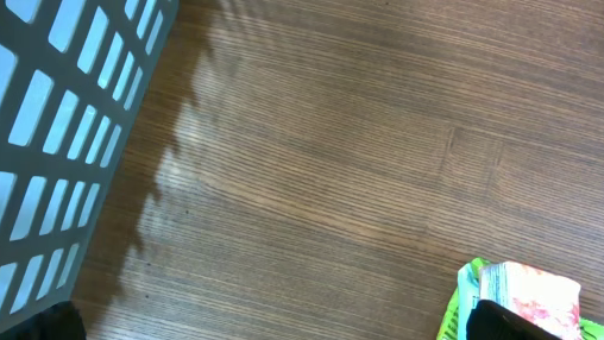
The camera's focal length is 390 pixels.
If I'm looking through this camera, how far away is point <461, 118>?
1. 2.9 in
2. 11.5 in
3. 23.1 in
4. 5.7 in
2. 11.5 in

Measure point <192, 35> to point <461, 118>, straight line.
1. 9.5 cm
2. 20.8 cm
2. 20.8 cm

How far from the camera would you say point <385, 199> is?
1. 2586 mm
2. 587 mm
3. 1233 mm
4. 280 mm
4. 280 mm

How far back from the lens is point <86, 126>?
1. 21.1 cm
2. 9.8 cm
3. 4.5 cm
1. 21.1 cm

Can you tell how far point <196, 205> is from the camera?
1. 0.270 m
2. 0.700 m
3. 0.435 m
1. 0.270 m

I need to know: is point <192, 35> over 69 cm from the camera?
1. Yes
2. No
2. No

